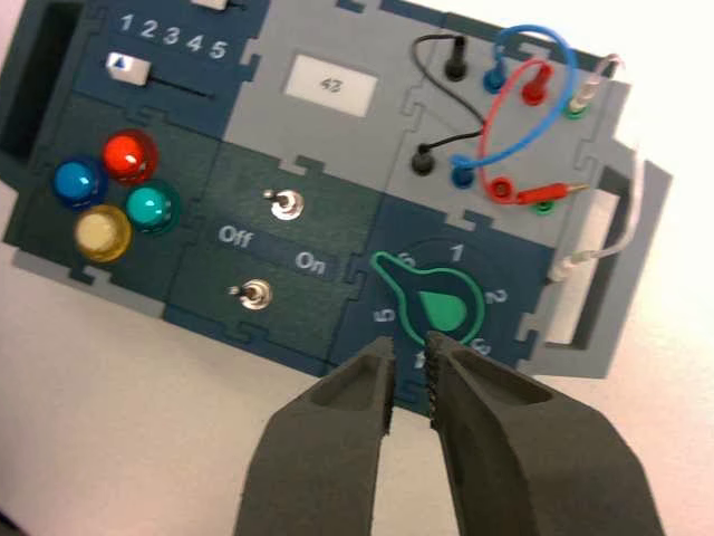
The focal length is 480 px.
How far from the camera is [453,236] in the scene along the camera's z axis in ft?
0.842

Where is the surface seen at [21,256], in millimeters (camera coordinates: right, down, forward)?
(-197, -7, 288)

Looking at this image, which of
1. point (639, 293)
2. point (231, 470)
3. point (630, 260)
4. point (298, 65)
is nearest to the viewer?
point (630, 260)

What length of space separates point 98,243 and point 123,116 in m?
0.076

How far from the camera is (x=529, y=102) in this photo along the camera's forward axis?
251 mm

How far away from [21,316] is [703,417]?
1.670 feet

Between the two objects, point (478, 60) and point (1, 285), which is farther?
point (1, 285)

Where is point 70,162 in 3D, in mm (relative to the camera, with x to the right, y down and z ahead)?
(-163, -60, 278)

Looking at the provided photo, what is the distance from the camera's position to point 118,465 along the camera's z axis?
0.369m

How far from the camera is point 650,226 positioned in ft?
0.799

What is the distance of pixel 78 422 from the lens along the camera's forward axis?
14.68 inches

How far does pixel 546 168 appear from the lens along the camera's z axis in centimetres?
25.2

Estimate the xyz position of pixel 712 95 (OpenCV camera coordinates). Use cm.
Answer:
(24.1, -11.7, 30.8)

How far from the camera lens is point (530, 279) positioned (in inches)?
9.86

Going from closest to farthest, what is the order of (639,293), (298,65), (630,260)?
1. (630,260)
2. (298,65)
3. (639,293)

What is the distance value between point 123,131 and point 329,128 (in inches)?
4.71

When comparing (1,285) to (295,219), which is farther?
(1,285)

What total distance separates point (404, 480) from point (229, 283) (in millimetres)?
179

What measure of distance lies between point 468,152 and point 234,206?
0.134 m

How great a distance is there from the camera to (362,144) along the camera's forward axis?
265 mm

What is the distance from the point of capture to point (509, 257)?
25.2 cm

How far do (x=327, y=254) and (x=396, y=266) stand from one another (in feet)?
0.140

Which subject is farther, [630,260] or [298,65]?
[298,65]
